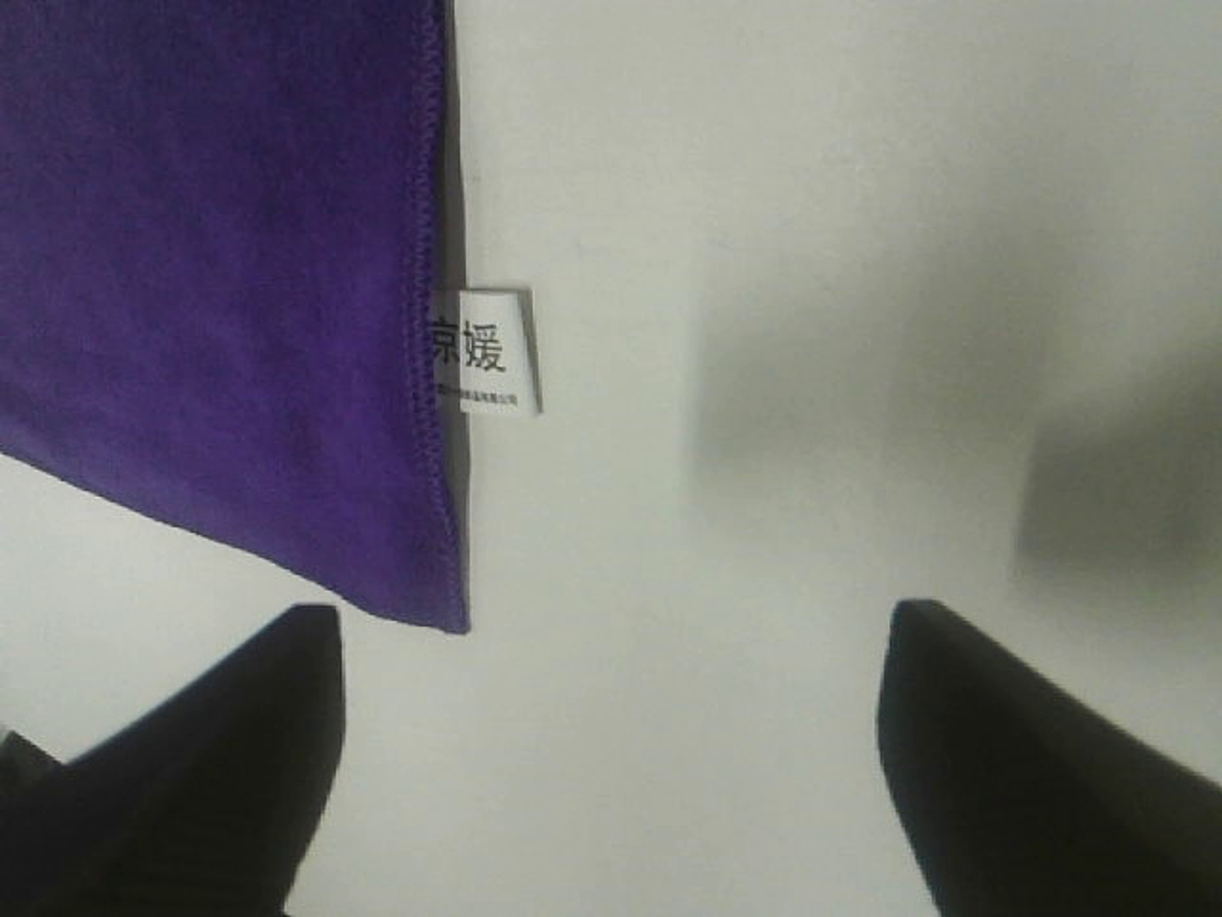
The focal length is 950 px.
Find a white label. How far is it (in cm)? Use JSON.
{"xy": [482, 354], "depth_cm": 18.5}
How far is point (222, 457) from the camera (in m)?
0.24
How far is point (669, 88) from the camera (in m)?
0.15
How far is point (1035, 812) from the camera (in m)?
0.08
